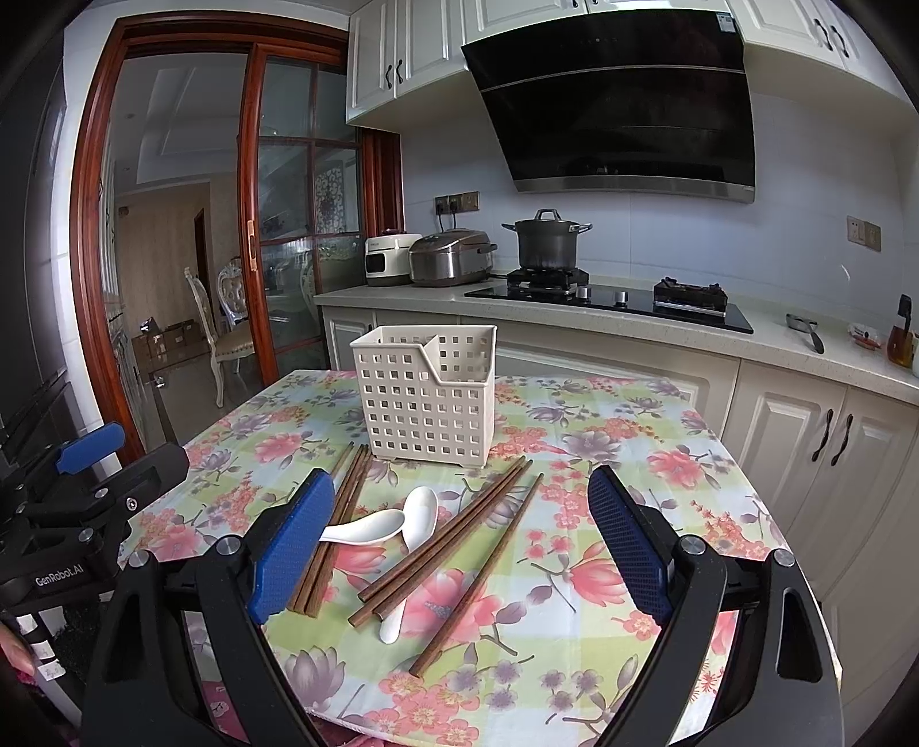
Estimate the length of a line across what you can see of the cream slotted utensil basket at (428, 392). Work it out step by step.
True span: about 16.2 cm
Edges: (421, 460), (423, 326)
Apparent span = sqrt((423 - 421)^2 + (460 - 326)^2) = 134 px
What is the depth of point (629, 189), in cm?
99.8
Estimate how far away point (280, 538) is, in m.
0.08
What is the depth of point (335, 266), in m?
1.68
